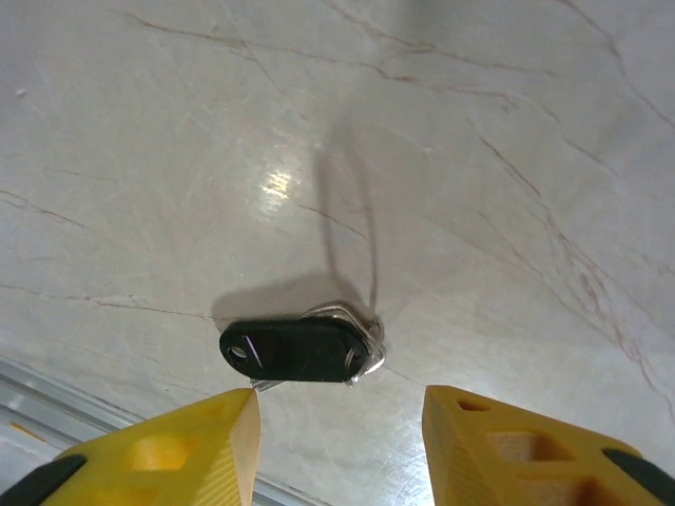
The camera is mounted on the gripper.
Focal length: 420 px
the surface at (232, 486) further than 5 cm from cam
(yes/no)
Yes.
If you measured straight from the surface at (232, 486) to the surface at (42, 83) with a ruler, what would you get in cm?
10.0
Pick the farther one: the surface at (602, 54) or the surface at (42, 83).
surface at (42, 83)
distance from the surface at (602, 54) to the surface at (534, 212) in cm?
3.0
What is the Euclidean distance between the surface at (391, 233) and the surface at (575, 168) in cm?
3.9
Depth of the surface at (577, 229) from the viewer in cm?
8.5
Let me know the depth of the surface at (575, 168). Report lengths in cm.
7.8
